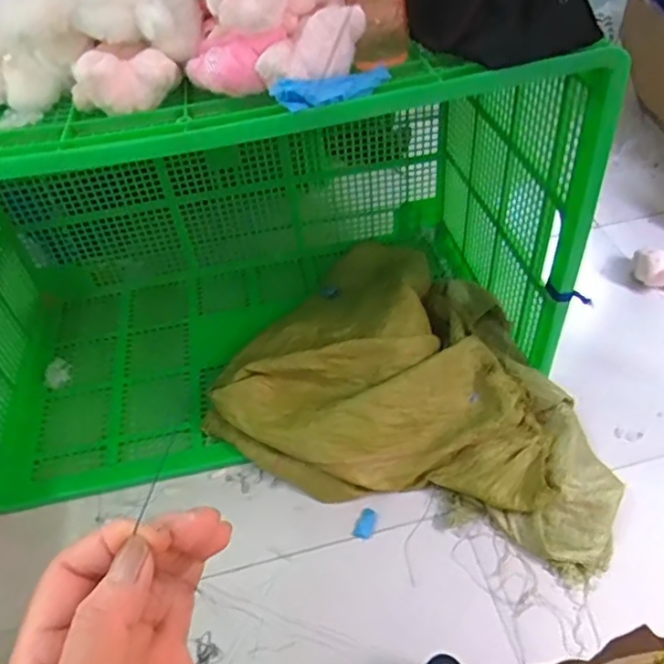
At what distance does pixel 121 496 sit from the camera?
3.580 ft

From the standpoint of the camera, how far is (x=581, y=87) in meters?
0.75

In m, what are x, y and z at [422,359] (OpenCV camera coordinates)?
(0.164, 0.049, 1.091)

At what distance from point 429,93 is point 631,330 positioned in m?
0.85

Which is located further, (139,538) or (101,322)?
(101,322)

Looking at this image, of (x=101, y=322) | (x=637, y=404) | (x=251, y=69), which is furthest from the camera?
(x=101, y=322)

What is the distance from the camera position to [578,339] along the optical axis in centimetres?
125.3

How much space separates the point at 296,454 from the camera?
1.05 metres

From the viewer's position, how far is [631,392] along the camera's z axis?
46.45 inches

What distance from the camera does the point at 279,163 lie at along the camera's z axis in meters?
1.32

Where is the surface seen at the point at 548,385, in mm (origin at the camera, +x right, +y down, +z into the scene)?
(385, 95, 1071)

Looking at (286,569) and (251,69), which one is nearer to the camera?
(251,69)

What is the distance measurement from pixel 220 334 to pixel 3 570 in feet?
1.95

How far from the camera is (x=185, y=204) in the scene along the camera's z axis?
133.8 cm

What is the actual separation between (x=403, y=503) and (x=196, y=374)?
1.673 feet

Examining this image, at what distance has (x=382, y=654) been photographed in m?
0.91

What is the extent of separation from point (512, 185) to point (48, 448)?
0.99m

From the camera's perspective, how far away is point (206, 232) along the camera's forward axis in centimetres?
140.6

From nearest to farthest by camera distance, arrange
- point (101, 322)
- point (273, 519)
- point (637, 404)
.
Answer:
1. point (273, 519)
2. point (637, 404)
3. point (101, 322)

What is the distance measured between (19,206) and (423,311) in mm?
882

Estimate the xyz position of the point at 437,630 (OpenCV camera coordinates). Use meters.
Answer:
(0.158, 0.448, 0.919)

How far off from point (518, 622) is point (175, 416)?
2.311 feet
